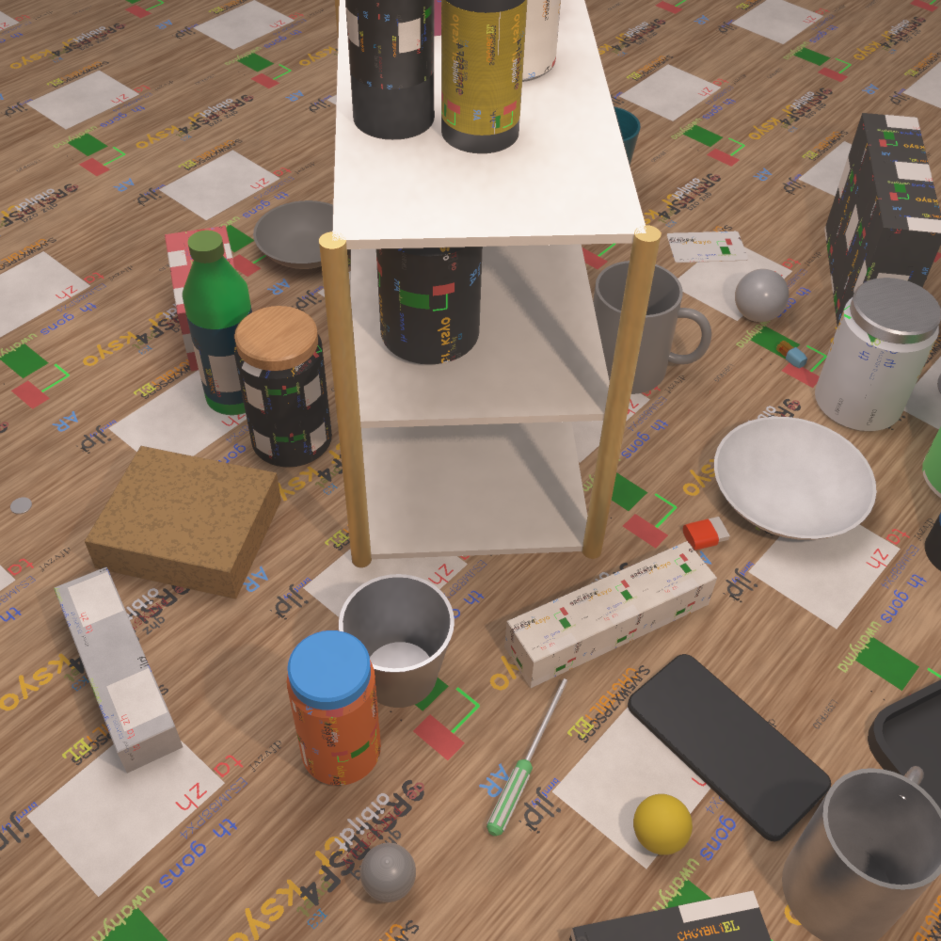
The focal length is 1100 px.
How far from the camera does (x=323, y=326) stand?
1.182 metres

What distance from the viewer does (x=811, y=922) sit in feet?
2.526

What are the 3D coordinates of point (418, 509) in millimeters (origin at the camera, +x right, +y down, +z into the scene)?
(-48, 36, 1012)

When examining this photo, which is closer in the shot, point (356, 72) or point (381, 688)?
point (356, 72)

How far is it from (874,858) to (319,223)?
2.887ft

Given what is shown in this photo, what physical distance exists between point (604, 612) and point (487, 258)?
12.92 inches

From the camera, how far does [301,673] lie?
29.77 inches

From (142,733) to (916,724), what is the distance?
60.8 centimetres

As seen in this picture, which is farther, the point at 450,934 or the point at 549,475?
the point at 549,475

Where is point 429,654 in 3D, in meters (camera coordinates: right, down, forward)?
(-0.034, 0.153, 0.913)

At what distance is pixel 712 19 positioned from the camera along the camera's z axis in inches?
64.64

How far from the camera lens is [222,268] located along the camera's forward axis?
982 mm

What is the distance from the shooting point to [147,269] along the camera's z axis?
123.7 cm

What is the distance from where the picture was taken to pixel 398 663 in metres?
0.910

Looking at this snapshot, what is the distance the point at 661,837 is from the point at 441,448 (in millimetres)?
428

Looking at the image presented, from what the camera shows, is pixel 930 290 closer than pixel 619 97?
Yes

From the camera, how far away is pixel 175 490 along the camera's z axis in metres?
0.977
